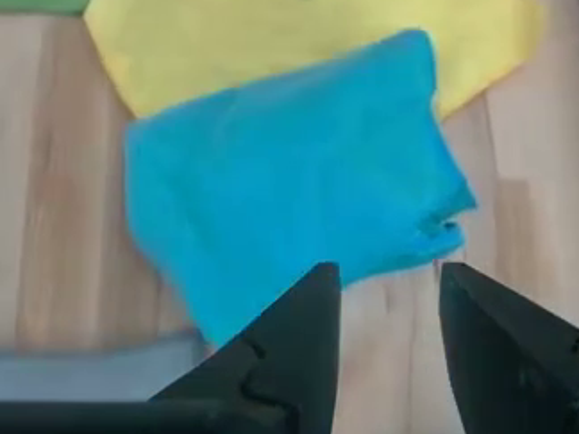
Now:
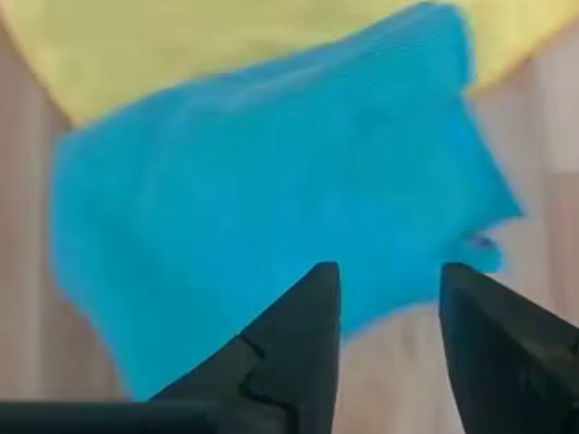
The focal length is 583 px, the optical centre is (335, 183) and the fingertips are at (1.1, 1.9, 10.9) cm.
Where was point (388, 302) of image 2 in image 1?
[372, 267]
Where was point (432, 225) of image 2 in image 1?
[411, 208]
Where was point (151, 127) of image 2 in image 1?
[196, 121]
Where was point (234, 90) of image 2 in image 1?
[260, 96]
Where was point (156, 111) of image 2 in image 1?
[200, 109]
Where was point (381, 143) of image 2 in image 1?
[374, 143]
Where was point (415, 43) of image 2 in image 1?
[397, 63]
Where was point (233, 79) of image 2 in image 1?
[258, 88]
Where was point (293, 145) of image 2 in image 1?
[309, 138]
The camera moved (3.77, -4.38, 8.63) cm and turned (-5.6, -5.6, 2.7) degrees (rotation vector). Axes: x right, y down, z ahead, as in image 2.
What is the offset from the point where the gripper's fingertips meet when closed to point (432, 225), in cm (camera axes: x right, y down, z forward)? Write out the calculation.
Same point in image 1: (411, 208)
Lens distortion: small
Without the rotation = (411, 208) rotated by (5.6, 5.6, -2.7) degrees = (470, 146)
Parallax in y = 146 − 225 = -79 px
Pixels from centre = 146 − 183 = -37 px
Depth = (focal length × move down − pixels from centre × move ahead) / parallax = (583 × (-4.38) − (-37) × 8.63) / (-79) = (-2553.54 − (-319.31)) / (-79) = -2234.23 / (-79) = 28.3 cm
Right of the camera = (x − centre x) × depth / focal length = (432 − 335) × 28.3 / 583 = 4.7 cm
Down from the camera = (y − centre y) × depth / focal length = (225 − 183) × 28.3 / 583 = 2.0 cm
Offset = (right, down, depth) − fingertips = (4.7, 2.0, 28.3) − (1.1, 1.9, 10.9) = (3.6, 0.1, 17.4) cm
Would closing now pinch that exact spot? no
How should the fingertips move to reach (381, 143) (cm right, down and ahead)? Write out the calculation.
Same point in image 1: (374, 143)
Lens distortion: small
Without the rotation = (374, 143) rotated by (5.6, 5.6, -2.7) degrees = (429, 81)
Parallax in y = 81 − 143 = -62 px
Pixels from centre = 81 − 183 = -102 px
Depth = (focal length × move down − pixels from centre × move ahead) / parallax = (583 × (-4.38) − (-102) × 8.63) / (-62) = (-2553.54 − (-880.26)) / (-62) = -1673.28 / (-62) = 27.0 cm
Right of the camera = (x − centre x) × depth / focal length = (381 − 335) × 27.0 / 583 = 2.1 cm
Down from the camera = (y − centre y) × depth / focal length = (143 − 183) × 27.0 / 583 = -1.9 cm
Offset = (right, down, depth) − fingertips = (2.1, -1.9, 27.0) − (1.1, 1.9, 10.9) = (1.0, -3.8, 16.1) cm
Would closing now pinch that exact spot? no
